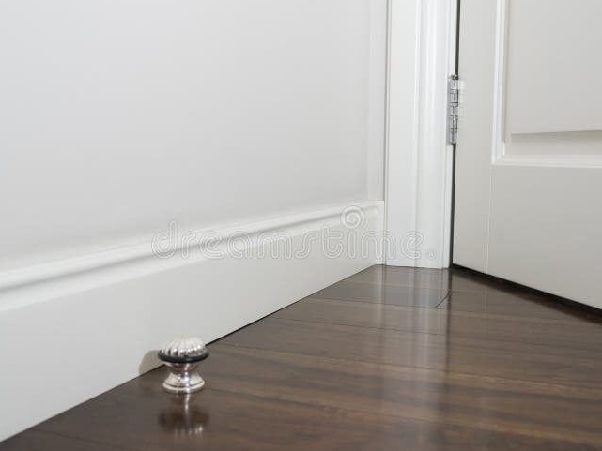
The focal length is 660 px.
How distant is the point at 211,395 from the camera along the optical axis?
0.67 meters

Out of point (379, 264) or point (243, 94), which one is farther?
point (379, 264)

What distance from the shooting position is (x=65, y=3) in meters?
0.62

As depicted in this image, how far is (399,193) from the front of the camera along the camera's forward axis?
4.83 feet

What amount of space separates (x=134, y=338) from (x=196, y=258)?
147 mm

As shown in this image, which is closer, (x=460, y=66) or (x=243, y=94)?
(x=243, y=94)

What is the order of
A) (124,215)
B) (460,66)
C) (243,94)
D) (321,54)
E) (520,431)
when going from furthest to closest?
(460,66)
(321,54)
(243,94)
(124,215)
(520,431)

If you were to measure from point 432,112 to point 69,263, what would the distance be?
100cm

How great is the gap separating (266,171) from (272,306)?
0.21 m

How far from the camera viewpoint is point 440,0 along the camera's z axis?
4.65ft

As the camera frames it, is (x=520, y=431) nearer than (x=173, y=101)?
Yes

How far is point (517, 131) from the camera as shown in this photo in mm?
1274

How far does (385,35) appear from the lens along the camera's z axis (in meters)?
1.45

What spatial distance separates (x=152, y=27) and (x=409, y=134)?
0.81m

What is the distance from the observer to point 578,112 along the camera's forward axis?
1.10 metres

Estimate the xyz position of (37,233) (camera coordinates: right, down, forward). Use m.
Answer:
(-0.24, 0.01, 0.60)

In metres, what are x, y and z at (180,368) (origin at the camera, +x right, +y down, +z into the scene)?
(-0.12, 0.15, 0.68)

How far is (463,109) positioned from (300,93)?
48 centimetres

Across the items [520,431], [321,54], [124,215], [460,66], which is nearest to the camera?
[520,431]

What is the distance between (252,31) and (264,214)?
0.27 m

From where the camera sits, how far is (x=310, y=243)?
115 cm

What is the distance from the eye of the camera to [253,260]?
96 centimetres

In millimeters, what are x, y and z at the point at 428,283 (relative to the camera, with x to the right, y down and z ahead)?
(249, 114, 1291)
